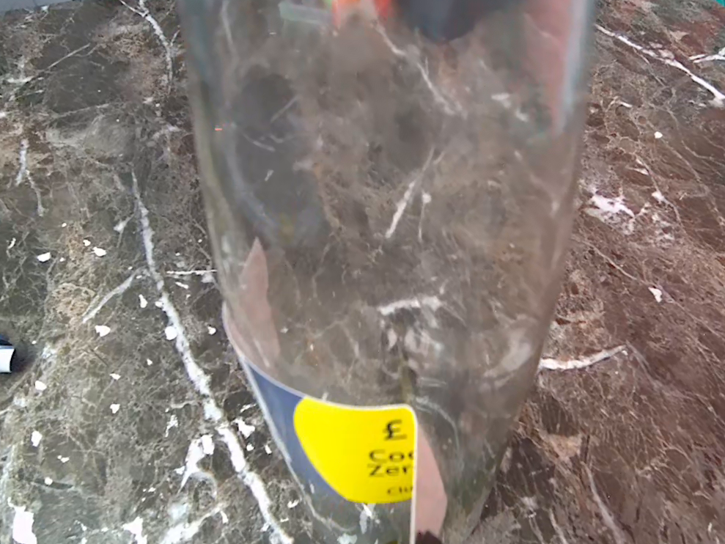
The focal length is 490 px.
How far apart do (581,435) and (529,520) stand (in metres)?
0.044

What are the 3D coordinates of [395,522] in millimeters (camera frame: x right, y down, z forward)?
(10, 65, 135)

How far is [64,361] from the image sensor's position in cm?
26.0

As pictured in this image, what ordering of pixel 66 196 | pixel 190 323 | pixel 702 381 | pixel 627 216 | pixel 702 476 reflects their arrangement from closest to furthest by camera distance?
1. pixel 702 476
2. pixel 702 381
3. pixel 190 323
4. pixel 627 216
5. pixel 66 196

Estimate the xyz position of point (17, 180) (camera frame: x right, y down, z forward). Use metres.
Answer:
(-0.223, -0.055, 0.344)

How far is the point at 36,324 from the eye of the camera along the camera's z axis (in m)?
0.274

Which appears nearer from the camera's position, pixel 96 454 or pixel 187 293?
pixel 96 454

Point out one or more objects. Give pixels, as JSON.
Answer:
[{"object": "clear glass bottle", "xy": [377, 130]}]

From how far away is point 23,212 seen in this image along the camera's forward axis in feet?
1.065

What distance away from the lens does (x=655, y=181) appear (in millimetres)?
301

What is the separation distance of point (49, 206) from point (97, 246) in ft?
0.173

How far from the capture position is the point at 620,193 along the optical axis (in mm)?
298

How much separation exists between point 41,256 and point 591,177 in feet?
1.103

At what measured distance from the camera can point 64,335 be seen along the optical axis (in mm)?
269

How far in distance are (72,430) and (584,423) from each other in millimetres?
234

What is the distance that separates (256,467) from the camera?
219 millimetres

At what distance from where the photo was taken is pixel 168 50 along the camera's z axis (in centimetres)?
43.2

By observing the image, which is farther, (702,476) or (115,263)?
(115,263)
